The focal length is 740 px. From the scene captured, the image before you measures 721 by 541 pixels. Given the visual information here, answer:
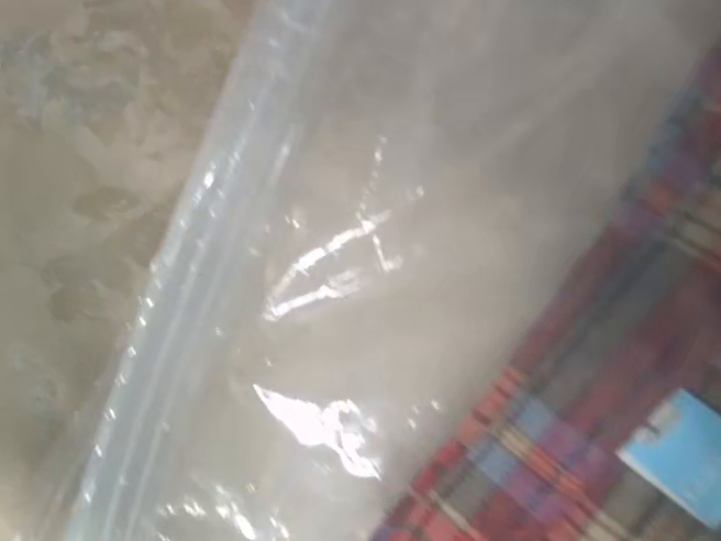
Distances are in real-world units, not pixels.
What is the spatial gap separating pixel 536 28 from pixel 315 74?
6.8cm

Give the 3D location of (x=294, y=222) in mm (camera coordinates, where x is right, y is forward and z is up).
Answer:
(-25, 258, 15)

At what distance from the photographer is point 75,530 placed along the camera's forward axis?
10.07 inches

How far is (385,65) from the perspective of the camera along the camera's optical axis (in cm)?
26.0

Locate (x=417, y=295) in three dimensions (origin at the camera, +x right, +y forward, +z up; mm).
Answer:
(15, 248, -8)

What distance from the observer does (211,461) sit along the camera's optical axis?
251 mm

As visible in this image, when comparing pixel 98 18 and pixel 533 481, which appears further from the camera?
pixel 98 18

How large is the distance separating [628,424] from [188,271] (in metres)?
0.14

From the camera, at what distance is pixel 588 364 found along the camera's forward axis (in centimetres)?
23.4

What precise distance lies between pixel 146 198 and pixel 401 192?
0.09 metres

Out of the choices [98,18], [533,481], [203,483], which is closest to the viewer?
[533,481]

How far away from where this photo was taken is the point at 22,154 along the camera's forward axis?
0.922ft

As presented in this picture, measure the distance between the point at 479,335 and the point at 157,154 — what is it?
12.8 cm

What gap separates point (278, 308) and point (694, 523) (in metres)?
0.13

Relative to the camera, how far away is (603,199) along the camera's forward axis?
0.800ft

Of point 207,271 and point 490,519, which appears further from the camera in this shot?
point 207,271

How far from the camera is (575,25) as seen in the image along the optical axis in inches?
9.93

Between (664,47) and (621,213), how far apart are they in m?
0.05

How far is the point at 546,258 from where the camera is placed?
24.4cm

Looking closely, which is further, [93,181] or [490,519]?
[93,181]

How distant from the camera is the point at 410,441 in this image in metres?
0.24

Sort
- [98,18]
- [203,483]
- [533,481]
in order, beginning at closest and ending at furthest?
[533,481], [203,483], [98,18]

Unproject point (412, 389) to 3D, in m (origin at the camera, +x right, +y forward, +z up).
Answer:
(0.014, 0.244, -0.035)
